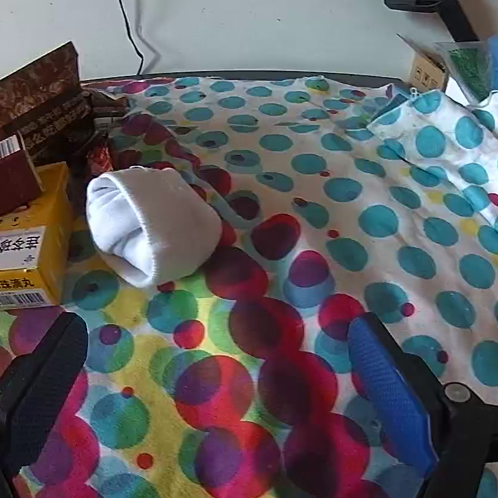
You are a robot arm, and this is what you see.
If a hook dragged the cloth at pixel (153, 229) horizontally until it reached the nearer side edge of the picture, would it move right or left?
Left

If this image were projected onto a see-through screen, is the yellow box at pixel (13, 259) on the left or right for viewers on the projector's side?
Left

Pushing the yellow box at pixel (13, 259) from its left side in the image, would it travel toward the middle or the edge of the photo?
The middle

